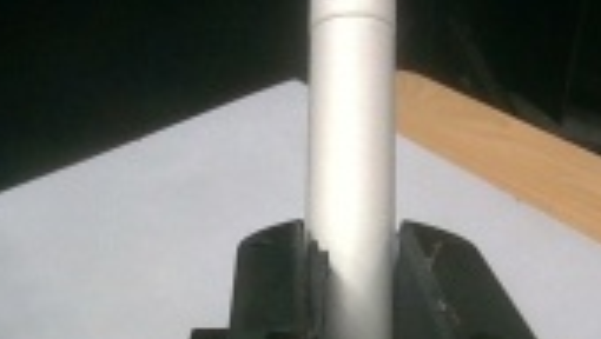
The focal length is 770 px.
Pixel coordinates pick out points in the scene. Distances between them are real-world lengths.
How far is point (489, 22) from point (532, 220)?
127.6cm

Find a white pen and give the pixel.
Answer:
(351, 128)

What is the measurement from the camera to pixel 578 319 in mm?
333

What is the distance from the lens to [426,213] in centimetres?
40.7

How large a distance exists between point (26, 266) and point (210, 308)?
0.105 m

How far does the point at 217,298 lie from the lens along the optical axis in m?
0.357

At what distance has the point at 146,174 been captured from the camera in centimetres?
45.5

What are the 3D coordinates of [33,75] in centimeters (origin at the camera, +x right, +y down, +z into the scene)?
(-26.5, -9.2, 76.7)

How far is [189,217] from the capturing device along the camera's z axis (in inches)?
16.42

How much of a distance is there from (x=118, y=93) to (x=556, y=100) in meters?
1.017

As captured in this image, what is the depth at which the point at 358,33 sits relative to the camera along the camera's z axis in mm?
111

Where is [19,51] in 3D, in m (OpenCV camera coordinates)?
(-0.272, -0.113, 0.749)

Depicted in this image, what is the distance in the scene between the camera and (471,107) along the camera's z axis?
54.4cm

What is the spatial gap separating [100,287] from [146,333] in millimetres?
44

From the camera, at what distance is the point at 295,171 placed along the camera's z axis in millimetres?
451

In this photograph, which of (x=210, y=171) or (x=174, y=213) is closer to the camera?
(x=174, y=213)
